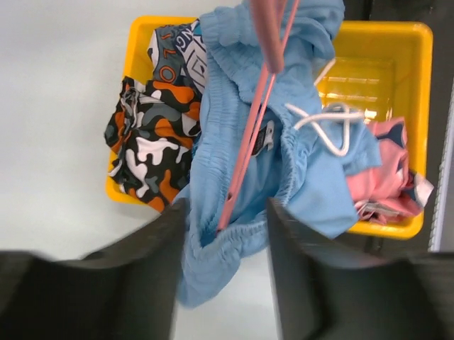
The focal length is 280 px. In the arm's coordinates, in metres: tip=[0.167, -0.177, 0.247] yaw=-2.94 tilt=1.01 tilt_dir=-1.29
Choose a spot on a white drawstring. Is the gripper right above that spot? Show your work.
White drawstring: pixel (346, 134)
Where the gripper would land: (242, 206)
Error right in the image ≈ 0.107 m
Error up in the image ≈ 0.073 m
Image right, in the arm's axes = (cos(yaw), sin(yaw)) = (cos(-2.94), sin(-2.94)) = (-0.980, -0.200)
Image up, in the arm's axes = (-sin(yaw), cos(yaw)) = (0.200, -0.980)
Move = error right × image right + error up × image up = 0.107 × (-0.980, -0.200) + 0.073 × (0.200, -0.980) = (-0.090, -0.093) m
New position = tip + move = (0.167, -0.177) + (-0.090, -0.093) = (0.077, -0.270) m
Distance to move = √((-0.090)² + (-0.093)²) = 0.129 m
Lined up (within 0.02 m)? 0.129 ≥ 0.02, so no
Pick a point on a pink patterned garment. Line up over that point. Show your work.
Pink patterned garment: pixel (386, 177)
Where the gripper would land: (242, 206)
Error right in the image ≈ 0.151 m
Error up in the image ≈ 0.029 m
Image right, in the arm's axes = (cos(yaw), sin(yaw)) = (cos(-2.94), sin(-2.94)) = (-0.980, -0.200)
Image up, in the arm's axes = (-sin(yaw), cos(yaw)) = (0.200, -0.980)
Move = error right × image right + error up × image up = 0.151 × (-0.980, -0.200) + 0.029 × (0.200, -0.980) = (-0.142, -0.059) m
New position = tip + move = (0.167, -0.177) + (-0.142, -0.059) = (0.025, -0.236) m
Distance to move = √((-0.142)² + (-0.059)²) = 0.154 m
Lined up already (within 0.02 m)? 0.154 ≥ 0.02, so no
